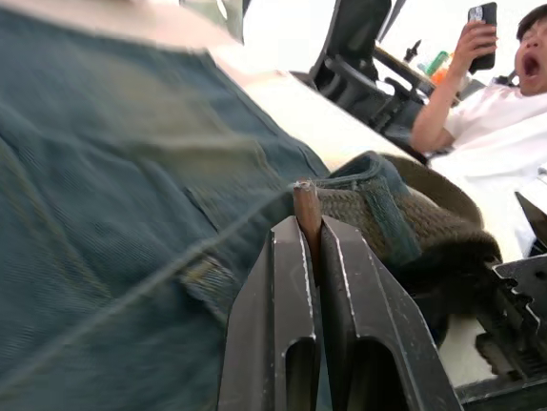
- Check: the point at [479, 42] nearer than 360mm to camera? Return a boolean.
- false
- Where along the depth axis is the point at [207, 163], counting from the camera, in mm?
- The point at [207, 163] sits about 268mm away.
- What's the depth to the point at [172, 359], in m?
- That's 0.128m.
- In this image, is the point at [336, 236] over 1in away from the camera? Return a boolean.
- true
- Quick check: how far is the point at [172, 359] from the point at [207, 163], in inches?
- 6.4in
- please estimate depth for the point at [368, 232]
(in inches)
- The camera is 6.0in from the point at [368, 232].
